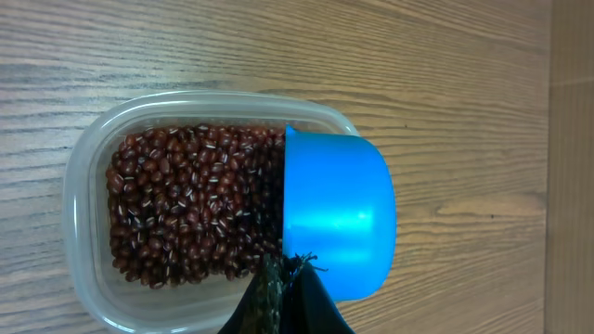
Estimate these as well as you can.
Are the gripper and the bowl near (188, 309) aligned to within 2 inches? No.
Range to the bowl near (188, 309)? ~6.4 inches.
